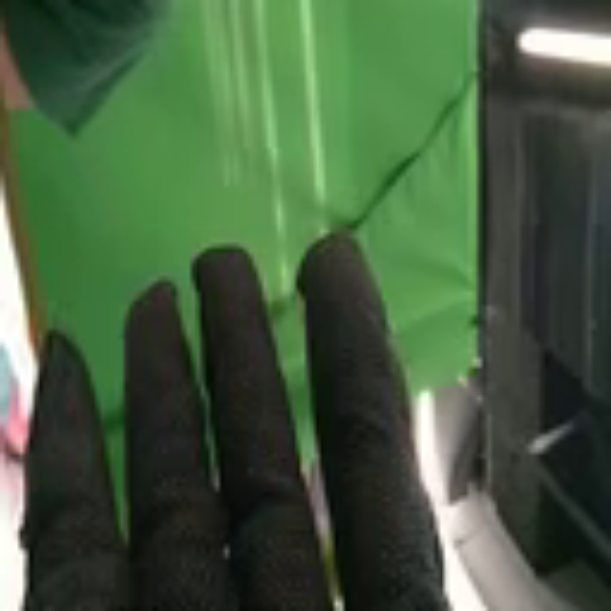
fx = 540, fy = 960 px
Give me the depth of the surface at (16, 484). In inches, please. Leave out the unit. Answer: 14.7
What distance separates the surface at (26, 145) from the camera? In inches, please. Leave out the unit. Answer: 53.2
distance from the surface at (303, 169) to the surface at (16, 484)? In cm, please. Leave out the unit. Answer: 133.9
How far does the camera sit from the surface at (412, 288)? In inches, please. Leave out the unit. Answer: 73.6
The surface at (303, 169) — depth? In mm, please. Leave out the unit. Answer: 1661
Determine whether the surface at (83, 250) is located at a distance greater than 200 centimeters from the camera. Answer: no
